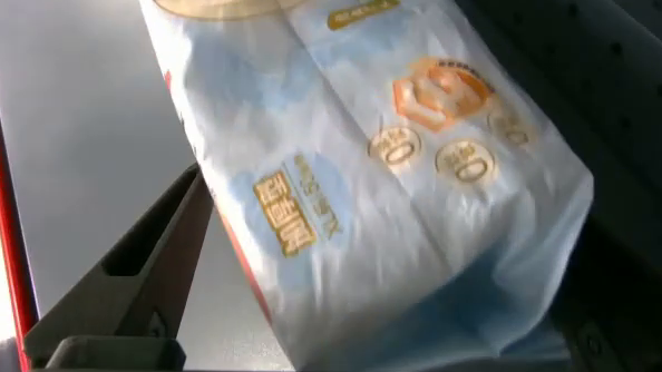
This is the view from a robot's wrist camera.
the spot at pixel (270,77) camera distance	9 cm
the spot at pixel (23,277) camera distance	19 cm
the spot at pixel (128,59) camera distance	23 cm
the spot at pixel (594,95) camera distance	16 cm
the spot at pixel (259,0) camera distance	10 cm
